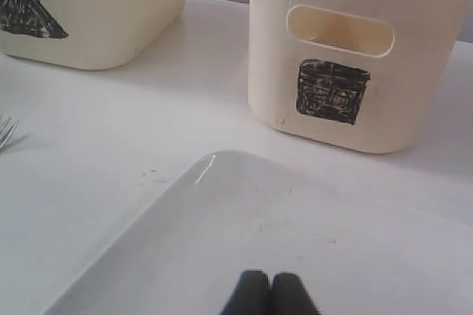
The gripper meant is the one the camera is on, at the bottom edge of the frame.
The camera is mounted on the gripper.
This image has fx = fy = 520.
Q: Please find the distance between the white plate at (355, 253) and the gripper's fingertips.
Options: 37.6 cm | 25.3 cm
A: 25.3 cm
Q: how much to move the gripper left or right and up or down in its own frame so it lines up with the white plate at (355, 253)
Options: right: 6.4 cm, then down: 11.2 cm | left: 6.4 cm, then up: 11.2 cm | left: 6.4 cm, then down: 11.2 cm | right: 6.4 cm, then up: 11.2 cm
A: right: 6.4 cm, then down: 11.2 cm
